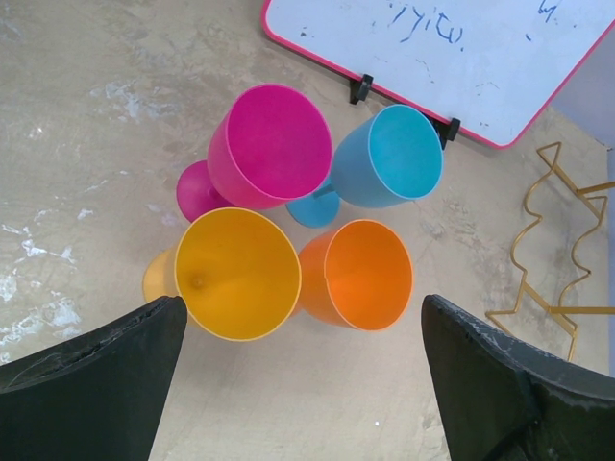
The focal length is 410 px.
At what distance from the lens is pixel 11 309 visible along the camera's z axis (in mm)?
336

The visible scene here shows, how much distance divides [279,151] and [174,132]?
13.5 centimetres

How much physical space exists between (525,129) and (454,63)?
171 millimetres

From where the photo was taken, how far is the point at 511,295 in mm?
635

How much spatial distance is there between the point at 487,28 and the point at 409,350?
0.414 meters

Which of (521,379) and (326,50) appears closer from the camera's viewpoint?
(521,379)

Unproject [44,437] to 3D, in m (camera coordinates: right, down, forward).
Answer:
(-0.047, 0.037, 0.074)

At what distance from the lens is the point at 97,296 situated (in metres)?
0.366

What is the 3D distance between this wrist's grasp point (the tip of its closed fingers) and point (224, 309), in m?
0.192

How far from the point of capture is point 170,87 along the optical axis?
1.401ft

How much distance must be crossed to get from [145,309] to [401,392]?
0.450 meters

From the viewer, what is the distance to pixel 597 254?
777 mm

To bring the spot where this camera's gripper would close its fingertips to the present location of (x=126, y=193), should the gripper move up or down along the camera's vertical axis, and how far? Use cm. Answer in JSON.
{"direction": "up", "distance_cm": 6.1}

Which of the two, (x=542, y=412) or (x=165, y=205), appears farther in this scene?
(x=165, y=205)

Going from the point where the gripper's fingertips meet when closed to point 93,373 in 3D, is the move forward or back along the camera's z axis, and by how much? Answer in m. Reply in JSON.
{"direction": "back", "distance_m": 0.059}

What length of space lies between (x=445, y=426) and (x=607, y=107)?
0.889 metres

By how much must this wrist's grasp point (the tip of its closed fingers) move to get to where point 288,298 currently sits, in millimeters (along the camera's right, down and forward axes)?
(-11, 20, 132)

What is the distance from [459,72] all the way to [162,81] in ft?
1.202

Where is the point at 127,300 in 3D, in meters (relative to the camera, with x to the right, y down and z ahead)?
(-0.162, 0.063, 0.377)

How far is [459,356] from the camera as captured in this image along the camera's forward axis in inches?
4.21

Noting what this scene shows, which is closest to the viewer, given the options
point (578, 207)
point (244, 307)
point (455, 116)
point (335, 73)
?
point (244, 307)

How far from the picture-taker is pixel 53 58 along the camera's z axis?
380mm

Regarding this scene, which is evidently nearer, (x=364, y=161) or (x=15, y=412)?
(x=15, y=412)

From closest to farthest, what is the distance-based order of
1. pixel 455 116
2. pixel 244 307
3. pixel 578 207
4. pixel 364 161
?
pixel 244 307, pixel 364 161, pixel 455 116, pixel 578 207

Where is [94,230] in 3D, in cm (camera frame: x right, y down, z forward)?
(-19.0, 0.1, 37.4)

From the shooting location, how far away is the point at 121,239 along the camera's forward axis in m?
0.383

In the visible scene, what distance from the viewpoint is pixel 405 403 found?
0.505 m
